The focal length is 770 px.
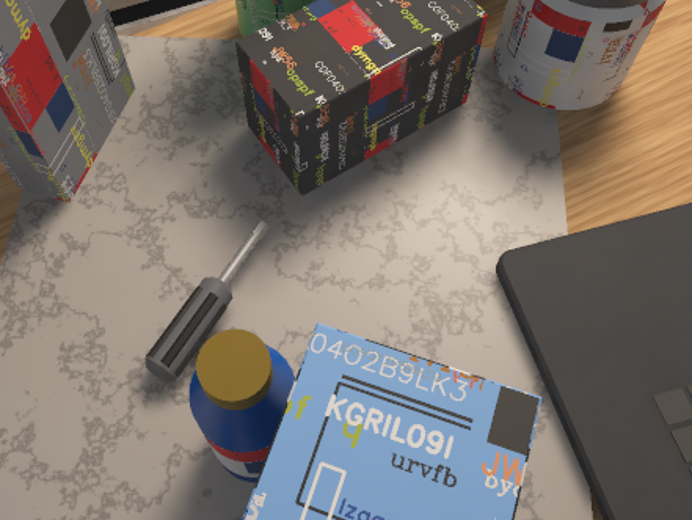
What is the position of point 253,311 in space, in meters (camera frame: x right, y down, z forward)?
(-0.054, 0.030, 0.444)

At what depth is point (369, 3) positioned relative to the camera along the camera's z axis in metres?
0.444

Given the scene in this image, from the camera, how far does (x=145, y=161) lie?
1.605ft

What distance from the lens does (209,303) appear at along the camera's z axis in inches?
16.65

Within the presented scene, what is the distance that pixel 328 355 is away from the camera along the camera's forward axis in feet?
0.773

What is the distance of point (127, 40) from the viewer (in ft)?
1.754

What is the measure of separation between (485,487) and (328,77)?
0.263 metres

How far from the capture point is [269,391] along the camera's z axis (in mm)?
316

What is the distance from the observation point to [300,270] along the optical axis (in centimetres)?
45.7

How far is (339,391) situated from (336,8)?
0.281 m

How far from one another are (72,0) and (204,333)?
198mm

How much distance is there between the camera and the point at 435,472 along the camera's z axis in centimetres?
22.1

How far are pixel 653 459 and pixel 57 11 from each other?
1.268 ft

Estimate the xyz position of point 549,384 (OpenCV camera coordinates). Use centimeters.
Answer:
(10.8, 6.6, 42.0)
